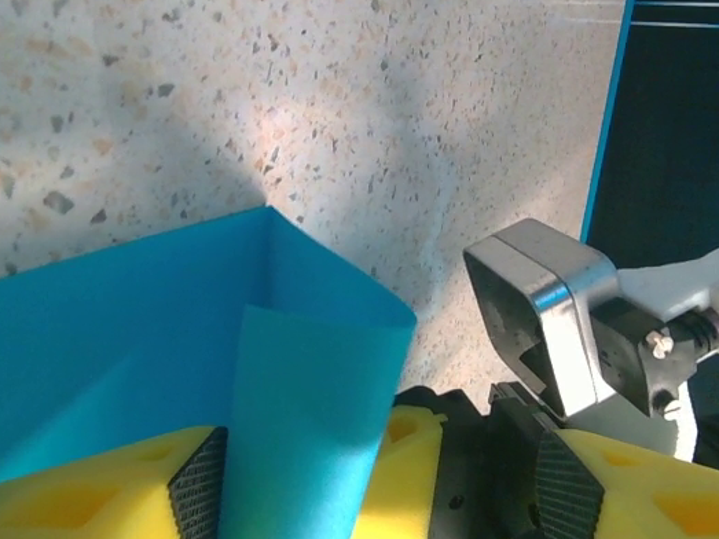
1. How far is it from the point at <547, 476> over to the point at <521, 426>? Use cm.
7.8 centimetres.
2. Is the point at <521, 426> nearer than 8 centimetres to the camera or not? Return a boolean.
False
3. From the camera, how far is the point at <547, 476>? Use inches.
3.6 inches.
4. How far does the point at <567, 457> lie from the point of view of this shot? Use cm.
8.2 centimetres.
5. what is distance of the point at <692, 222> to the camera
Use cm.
54.3 centimetres.
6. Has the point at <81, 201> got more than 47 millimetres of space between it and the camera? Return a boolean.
True
